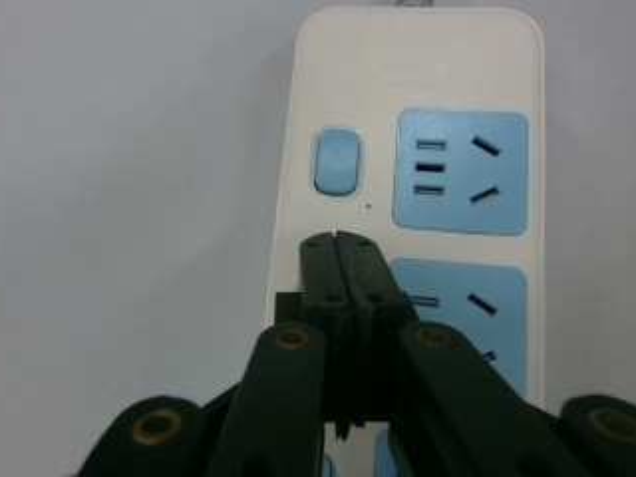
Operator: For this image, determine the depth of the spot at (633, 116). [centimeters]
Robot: 14.9
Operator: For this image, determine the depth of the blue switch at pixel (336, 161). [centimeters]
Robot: 12.1
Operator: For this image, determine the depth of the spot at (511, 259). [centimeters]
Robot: 11.4
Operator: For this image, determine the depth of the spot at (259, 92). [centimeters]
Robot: 16.2
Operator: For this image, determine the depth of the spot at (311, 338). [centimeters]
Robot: 7.1
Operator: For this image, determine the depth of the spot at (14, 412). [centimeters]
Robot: 14.4
